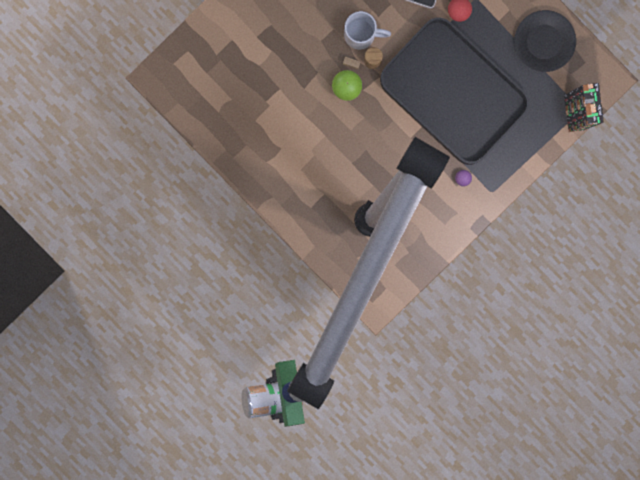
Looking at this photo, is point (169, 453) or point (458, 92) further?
point (169, 453)

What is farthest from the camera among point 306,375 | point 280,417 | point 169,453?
point 169,453

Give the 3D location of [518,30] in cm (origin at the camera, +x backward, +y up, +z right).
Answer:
(-241.3, 49.9, 47.2)

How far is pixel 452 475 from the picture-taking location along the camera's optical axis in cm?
307.1

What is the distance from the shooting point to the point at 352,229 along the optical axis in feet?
7.978

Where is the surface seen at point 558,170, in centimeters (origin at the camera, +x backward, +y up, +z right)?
(-306.4, 21.0, 72.1)

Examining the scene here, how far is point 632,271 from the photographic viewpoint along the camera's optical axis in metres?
3.067

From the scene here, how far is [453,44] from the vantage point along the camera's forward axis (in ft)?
7.955

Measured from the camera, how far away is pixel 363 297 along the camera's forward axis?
70.39 inches

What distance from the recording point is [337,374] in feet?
10.067

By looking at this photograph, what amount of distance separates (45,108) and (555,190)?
1561 mm

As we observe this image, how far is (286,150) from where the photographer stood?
2.431 meters

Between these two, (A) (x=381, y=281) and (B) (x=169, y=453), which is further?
(B) (x=169, y=453)

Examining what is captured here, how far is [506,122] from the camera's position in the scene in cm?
242.6

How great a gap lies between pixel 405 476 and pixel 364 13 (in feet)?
4.738

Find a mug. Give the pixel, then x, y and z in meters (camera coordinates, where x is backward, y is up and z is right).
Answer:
(362,30), at (-2.425, 0.501, 0.102)

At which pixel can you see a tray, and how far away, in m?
[454,91], 2.425 m

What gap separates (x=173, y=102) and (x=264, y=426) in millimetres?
1115

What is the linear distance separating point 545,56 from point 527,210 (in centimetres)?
73.6
